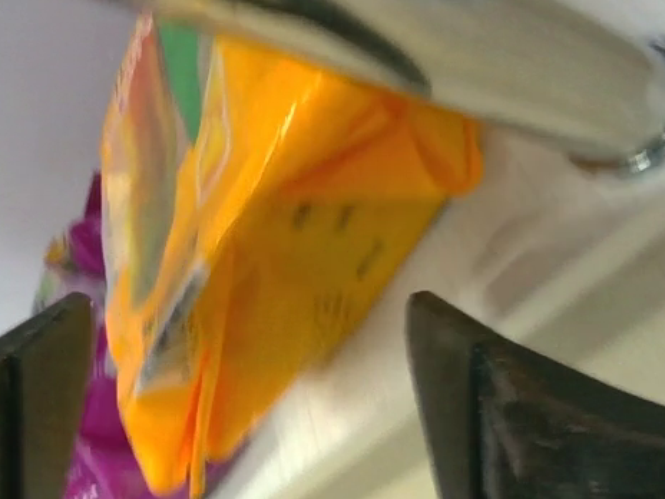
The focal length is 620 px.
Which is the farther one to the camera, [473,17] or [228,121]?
[228,121]

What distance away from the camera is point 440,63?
10.0 cm

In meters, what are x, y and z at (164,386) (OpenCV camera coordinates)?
(-0.041, 0.034, 0.149)

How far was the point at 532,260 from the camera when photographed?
5.89 inches

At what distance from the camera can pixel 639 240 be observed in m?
0.139

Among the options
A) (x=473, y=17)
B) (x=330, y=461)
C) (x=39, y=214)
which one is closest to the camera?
(x=473, y=17)

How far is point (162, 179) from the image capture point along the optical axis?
0.161 meters

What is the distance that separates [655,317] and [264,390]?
115mm

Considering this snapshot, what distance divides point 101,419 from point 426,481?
0.129 meters

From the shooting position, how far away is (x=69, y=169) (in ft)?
1.431

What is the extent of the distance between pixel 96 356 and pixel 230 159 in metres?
0.141

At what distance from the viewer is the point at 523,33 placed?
0.103m

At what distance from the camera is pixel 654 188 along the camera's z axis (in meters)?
0.131

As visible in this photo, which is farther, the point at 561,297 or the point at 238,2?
the point at 561,297

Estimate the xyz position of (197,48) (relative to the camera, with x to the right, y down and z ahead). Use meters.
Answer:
(-0.034, -0.050, 0.150)

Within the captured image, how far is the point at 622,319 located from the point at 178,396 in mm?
135

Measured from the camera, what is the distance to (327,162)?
0.121 meters

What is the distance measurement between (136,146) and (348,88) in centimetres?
9.8

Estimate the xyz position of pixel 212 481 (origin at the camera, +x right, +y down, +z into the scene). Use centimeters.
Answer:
(-5.0, 9.6, 25.4)

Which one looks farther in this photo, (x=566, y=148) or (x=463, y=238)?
(x=463, y=238)

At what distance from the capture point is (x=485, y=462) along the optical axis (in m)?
0.103

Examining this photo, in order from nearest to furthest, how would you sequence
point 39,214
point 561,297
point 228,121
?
point 228,121 < point 561,297 < point 39,214

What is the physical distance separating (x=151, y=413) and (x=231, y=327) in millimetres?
31
